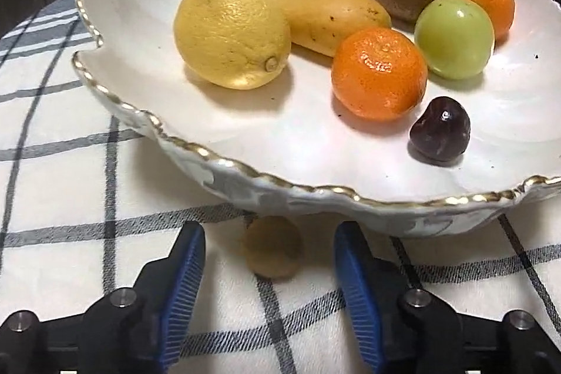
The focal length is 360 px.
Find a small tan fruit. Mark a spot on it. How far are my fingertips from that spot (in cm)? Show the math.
Where the fingertips would meet: pixel (267, 230), depth ≈ 13.1 cm
Small tan fruit: pixel (272, 246), depth ≈ 12.6 cm
Ahead = object depth − fingertip depth = 12.6 − 13.1 = -0.5 cm
Right of the fingertips ≈ 0.2 cm
Down from the fingertips ≈ 0.5 cm
Total distance = √(ahead² + right² + down²) = √((-0.5)² + 0.2² + 0.5²) = 0.7 cm
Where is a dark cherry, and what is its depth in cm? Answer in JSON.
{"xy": [440, 128], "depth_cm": 14.3}
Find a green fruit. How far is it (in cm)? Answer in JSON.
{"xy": [453, 37], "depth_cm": 16.9}
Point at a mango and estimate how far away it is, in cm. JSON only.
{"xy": [330, 19], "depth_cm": 18.0}
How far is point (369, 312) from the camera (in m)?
0.076
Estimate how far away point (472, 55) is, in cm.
17.0
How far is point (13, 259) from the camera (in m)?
0.130
